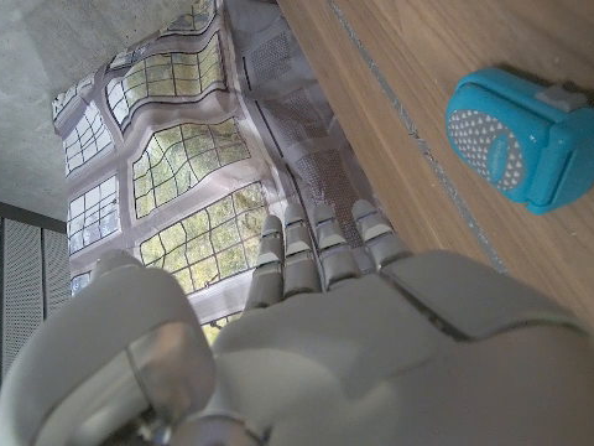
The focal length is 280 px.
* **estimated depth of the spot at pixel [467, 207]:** 29.8 centimetres
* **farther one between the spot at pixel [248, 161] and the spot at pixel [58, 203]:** the spot at pixel [58, 203]
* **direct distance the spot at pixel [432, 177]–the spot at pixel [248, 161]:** 37.5 centimetres
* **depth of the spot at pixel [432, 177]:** 33.8 centimetres
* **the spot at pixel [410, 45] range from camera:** 27.7 centimetres
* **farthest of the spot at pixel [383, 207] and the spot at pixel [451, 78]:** the spot at pixel [383, 207]
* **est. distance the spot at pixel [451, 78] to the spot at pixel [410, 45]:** 5.9 centimetres
